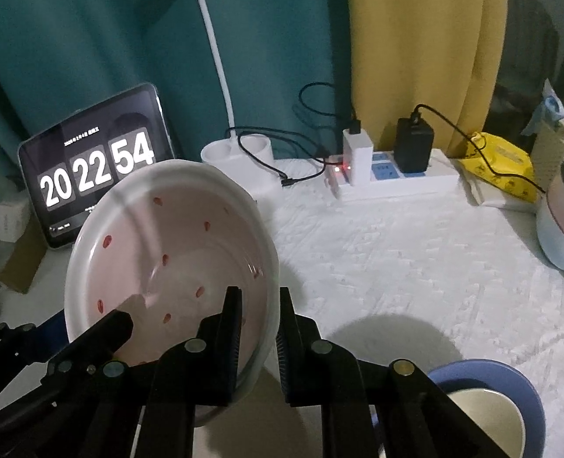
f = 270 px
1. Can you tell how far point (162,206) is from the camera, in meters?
0.137 m
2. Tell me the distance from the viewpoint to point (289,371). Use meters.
0.072 m
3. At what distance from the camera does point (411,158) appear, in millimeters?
311 mm
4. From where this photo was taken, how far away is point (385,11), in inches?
8.1 in
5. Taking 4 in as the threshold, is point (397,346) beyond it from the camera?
yes
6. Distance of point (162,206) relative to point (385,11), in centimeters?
29.6 cm
